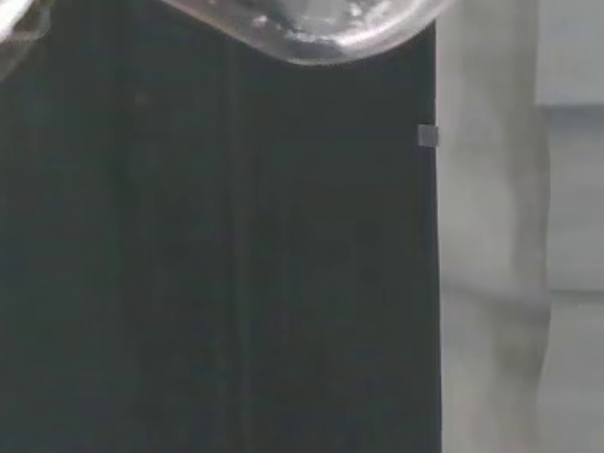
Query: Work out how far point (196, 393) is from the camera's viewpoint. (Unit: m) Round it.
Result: 0.55
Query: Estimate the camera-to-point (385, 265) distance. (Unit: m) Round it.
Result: 0.76
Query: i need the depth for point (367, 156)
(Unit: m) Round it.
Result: 0.74
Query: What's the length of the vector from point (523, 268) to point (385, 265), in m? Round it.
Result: 0.52
